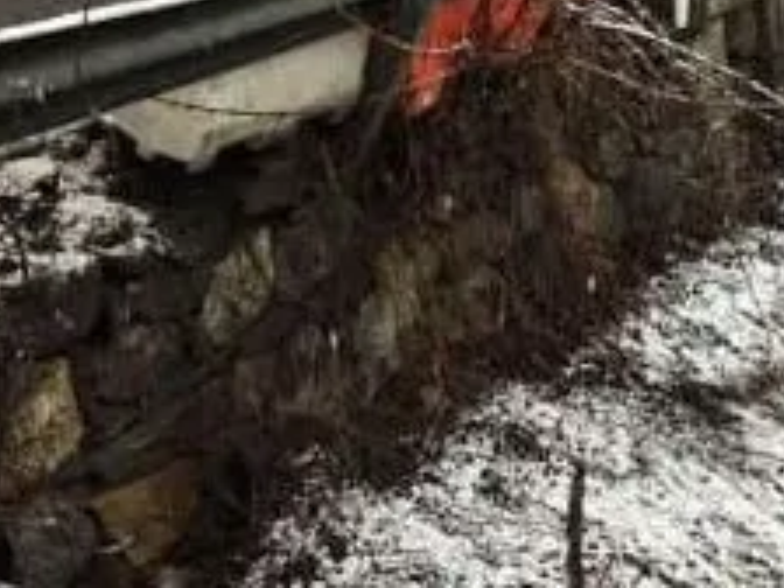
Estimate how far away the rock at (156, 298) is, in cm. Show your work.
Edges: (116, 302), (202, 298)
Real size ≈ 20.2 cm
Size in pixels = sqrt((202 - 116)^2 + (302 - 298)^2) = 86 px
Focal length ≈ 1820 px
Distance = focal length * real size / size in pixels = 1820 * 20.2 / 86 = 427.5 cm
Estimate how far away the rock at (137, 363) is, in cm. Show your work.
Edges: (92, 390), (183, 336)
Real size ≈ 24.5 cm
Size in pixels = sqrt((183 - 92)^2 + (390 - 336)^2) = 106 px
Distance = focal length * real size / size in pixels = 1820 * 24.5 / 106 = 420.7 cm
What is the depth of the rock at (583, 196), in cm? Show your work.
Edges: (560, 155), (606, 237)
Real size ≈ 30.4 cm
Size in pixels = sqrt((606 - 560)^2 + (237 - 155)^2) = 94 px
Distance = focal length * real size / size in pixels = 1820 * 30.4 / 94 = 588.6 cm
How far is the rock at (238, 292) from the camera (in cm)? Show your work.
Edges: (275, 251), (199, 327)
Real size ≈ 26.6 cm
Size in pixels = sqrt((275 - 199)^2 + (327 - 251)^2) = 107 px
Distance = focal length * real size / size in pixels = 1820 * 26.6 / 107 = 452.4 cm
